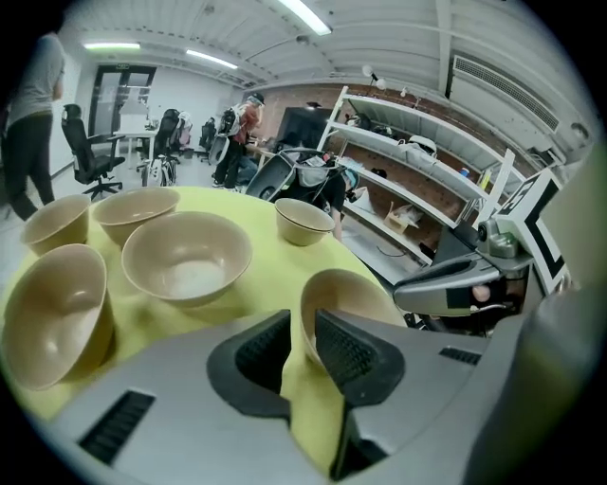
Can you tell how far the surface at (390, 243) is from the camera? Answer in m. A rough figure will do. The photo places the surface at (390, 243) at a depth of 2.1 m.
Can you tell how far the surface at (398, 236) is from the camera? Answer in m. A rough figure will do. The photo places the surface at (398, 236) at a depth of 1.4 m.
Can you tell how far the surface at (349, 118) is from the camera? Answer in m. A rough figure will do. The photo places the surface at (349, 118) at a depth of 1.5 m.
